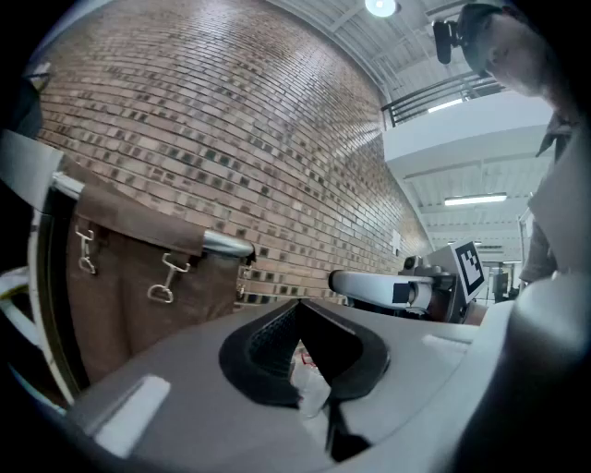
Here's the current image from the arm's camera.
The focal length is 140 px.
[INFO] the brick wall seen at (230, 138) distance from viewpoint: 0.6 m
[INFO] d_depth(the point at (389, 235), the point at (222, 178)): 1.0 m
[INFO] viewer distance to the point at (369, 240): 1.3 m
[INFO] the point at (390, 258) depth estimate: 1.6 m
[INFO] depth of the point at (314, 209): 0.9 m
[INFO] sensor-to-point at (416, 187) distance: 1.9 m
